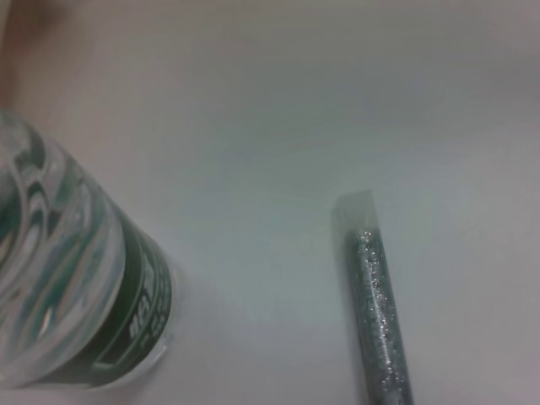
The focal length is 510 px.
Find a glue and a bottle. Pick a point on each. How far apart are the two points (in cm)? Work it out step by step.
Glue: pixel (375, 312), depth ≈ 19.4 cm
Bottle: pixel (76, 287), depth ≈ 11.1 cm
Gap across the image ≈ 8.5 cm
Depth gap = 19.4 - 11.1 = 8.3 cm
Distance = √(gap across the image² + depth gap²) = √(8.5² + 8.3²) = 11.9 cm
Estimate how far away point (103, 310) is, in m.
0.125
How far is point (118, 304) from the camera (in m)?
0.132
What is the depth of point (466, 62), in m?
0.236
